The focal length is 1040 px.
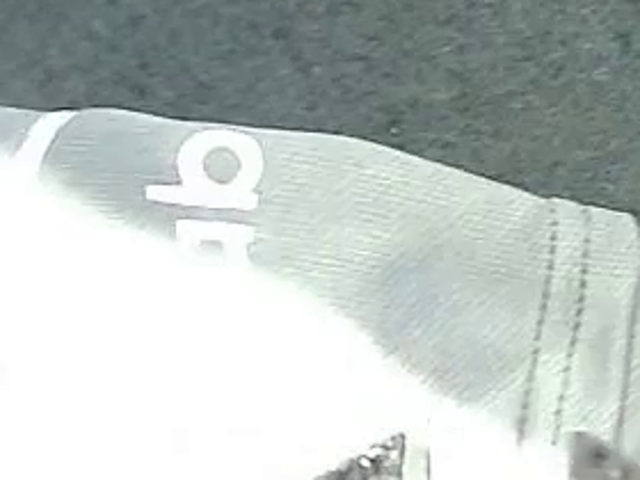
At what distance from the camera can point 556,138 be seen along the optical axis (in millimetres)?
206

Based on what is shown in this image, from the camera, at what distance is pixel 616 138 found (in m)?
0.204

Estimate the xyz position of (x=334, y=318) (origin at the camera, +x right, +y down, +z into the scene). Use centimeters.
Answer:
(0.3, 1.4, 18.8)

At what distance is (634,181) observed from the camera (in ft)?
0.667

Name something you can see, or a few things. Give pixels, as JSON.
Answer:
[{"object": "grey shirt", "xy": [190, 296]}]

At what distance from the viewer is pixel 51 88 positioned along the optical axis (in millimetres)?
225

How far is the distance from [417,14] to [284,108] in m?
0.033

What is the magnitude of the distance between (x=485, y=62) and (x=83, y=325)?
0.093 m

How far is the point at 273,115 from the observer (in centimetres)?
21.6

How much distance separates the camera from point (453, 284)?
188mm

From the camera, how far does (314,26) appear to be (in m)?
0.215

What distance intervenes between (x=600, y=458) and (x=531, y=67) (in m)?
0.103

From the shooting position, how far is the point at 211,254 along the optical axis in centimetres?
19.2

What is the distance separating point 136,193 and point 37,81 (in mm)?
45

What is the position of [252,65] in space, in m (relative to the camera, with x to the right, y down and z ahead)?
(-0.013, -0.035, 0.217)
